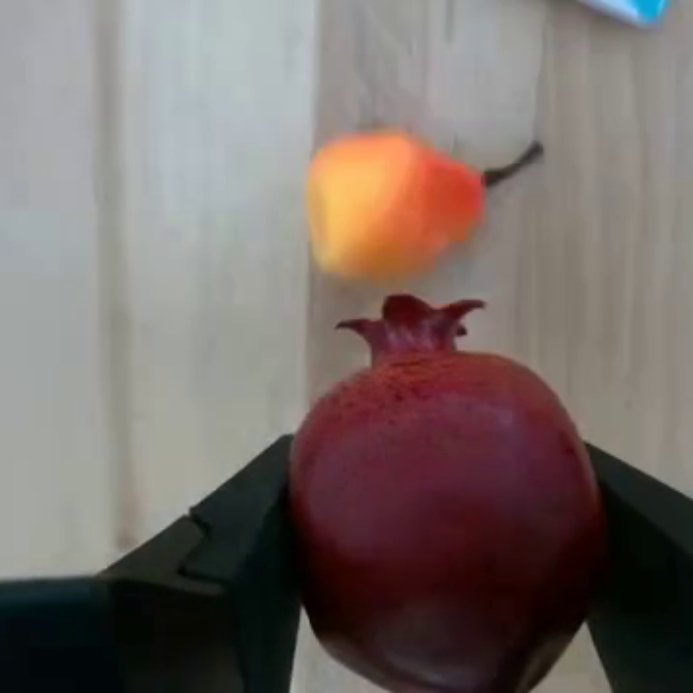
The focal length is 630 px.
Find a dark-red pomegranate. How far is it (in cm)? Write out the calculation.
Position in the image: (446, 499)
Edge pixels: (291, 493), (598, 493)
Apparent size = 598 - 291 = 307 px
Real size ≈ 3.9 cm
Distance from the camera = focal length * real size / apparent size = 630 * 3.9 / 307 = 8.0 cm
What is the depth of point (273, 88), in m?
0.132
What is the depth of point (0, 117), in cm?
13.5
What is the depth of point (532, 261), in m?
0.138
